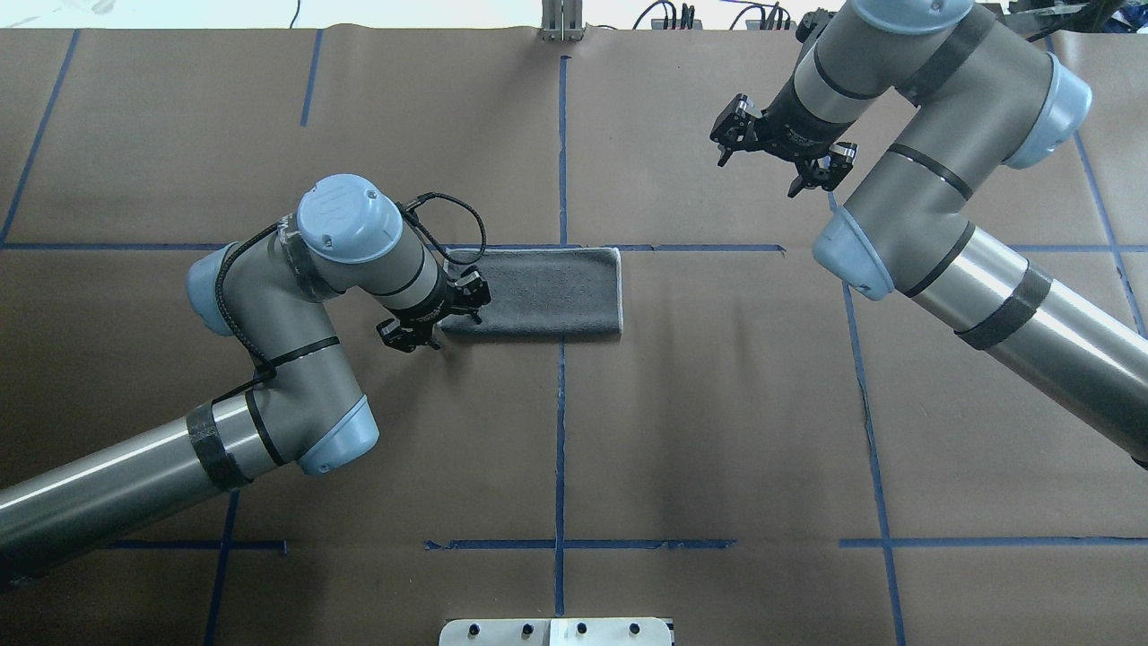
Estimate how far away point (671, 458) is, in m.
0.792
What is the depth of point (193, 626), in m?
0.716
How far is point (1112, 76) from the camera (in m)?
1.018
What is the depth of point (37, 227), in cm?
89.8
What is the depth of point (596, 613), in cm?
72.8
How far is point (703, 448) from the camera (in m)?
0.797
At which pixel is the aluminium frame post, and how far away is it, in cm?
(561, 20), 99.1 cm
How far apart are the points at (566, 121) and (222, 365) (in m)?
0.601
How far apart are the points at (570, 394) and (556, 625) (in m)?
0.274
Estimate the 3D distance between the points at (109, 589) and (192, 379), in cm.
25.6
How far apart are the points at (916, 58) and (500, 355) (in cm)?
56.8
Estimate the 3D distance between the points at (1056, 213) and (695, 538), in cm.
72.9
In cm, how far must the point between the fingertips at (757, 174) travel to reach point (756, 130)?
8.9
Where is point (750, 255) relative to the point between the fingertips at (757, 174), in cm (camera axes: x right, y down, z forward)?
3.1, 8.2, 14.2
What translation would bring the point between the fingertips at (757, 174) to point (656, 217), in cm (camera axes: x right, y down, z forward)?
-10.0, 2.5, 16.1
